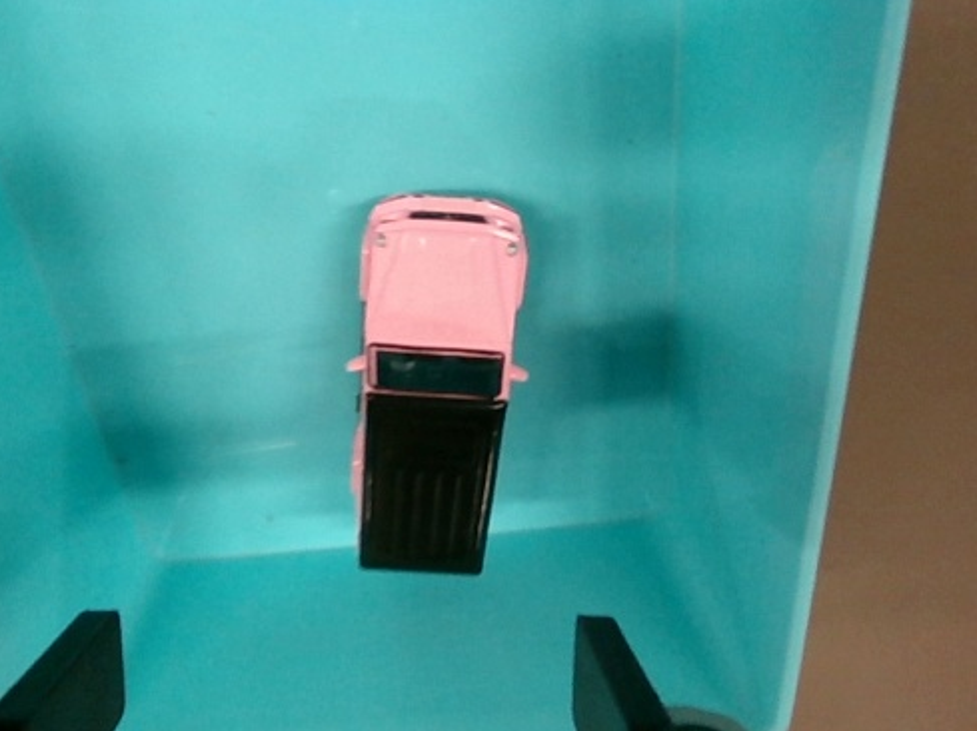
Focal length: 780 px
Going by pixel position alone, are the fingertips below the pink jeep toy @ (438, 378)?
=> Yes.
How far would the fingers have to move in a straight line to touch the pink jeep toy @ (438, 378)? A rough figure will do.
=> 9 centimeters.
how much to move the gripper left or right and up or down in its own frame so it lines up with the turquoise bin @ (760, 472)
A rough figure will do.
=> 11 centimeters to the right, 2 centimeters up.
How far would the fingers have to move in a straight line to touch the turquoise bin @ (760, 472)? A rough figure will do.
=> 12 centimeters.
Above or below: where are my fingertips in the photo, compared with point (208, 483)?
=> Below.
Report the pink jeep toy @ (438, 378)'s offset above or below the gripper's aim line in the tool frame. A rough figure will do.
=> 4 centimeters up.
